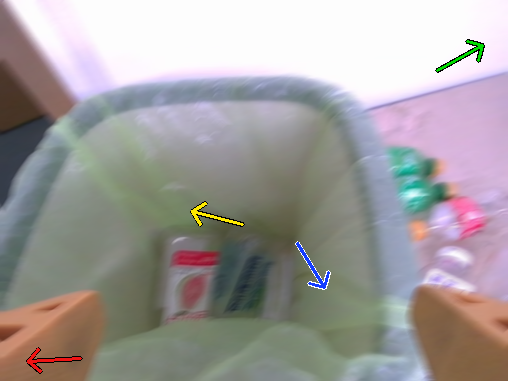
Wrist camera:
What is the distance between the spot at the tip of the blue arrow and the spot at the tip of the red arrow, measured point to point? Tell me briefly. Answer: Straight line: 0.202 m.
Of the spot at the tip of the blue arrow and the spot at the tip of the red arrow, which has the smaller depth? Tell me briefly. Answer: The spot at the tip of the red arrow.
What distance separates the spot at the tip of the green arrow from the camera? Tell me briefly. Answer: 0.602 m or so.
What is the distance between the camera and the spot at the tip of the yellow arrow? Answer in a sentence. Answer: That's 0.377 m.
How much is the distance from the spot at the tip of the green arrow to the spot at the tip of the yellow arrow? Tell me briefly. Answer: About 0.651 m.
